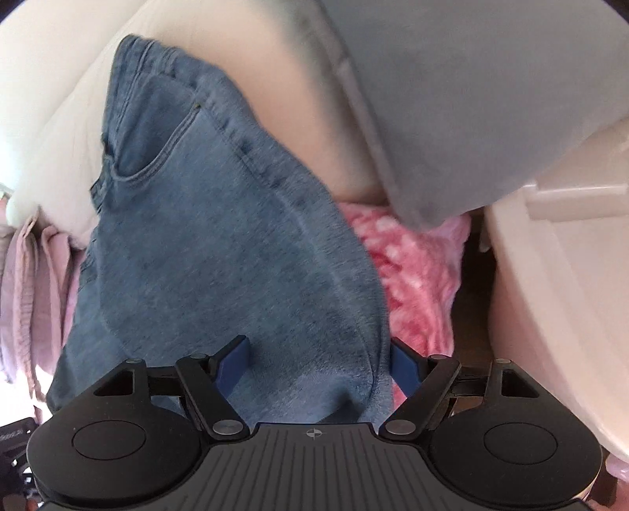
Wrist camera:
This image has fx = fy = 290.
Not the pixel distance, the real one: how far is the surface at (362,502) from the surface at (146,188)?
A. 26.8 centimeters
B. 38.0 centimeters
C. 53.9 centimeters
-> A
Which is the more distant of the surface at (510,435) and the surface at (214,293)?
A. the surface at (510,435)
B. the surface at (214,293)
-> B
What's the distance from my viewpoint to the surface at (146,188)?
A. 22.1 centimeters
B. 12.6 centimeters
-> A
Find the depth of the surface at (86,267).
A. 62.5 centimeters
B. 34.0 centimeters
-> B
